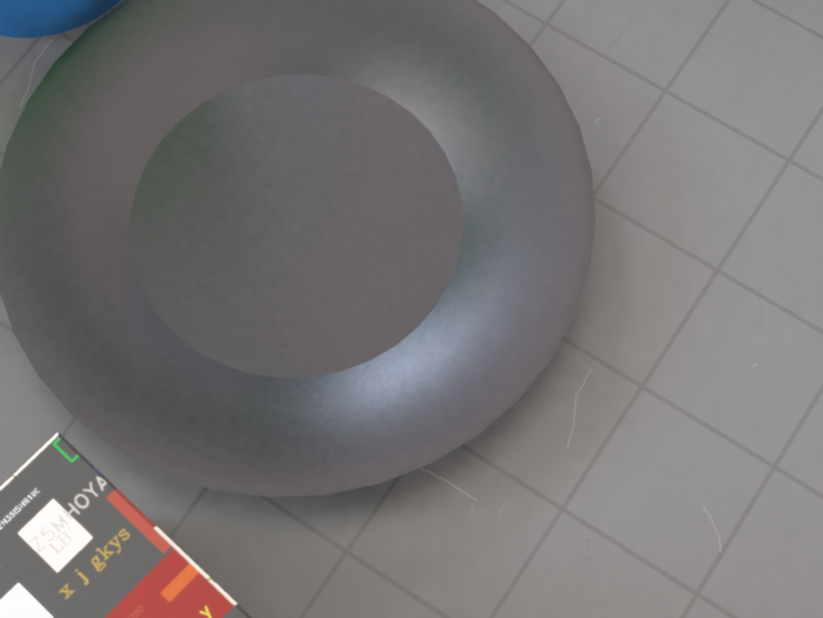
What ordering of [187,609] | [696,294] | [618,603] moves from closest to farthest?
1. [187,609]
2. [618,603]
3. [696,294]

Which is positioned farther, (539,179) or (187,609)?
(539,179)

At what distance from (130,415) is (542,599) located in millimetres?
122

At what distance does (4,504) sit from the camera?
385mm

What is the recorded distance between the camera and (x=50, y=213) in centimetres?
48.4

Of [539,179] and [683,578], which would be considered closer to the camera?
[683,578]

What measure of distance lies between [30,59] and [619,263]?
0.190 meters

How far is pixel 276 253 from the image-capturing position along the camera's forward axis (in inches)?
19.20

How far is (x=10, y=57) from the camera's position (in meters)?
0.517

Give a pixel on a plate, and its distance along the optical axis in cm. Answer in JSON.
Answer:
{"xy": [293, 234], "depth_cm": 49.0}

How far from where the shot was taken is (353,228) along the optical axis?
19.30 inches

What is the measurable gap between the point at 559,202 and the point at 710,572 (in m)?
0.111

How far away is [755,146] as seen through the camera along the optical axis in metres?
0.503

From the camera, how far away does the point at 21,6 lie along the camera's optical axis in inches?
19.79

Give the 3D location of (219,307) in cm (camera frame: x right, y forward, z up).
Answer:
(-5.5, 48.1, 0.0)

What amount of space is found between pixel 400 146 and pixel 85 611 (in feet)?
0.601

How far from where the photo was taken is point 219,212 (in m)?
0.492

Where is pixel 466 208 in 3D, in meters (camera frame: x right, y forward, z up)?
(0.016, 0.492, 0.029)
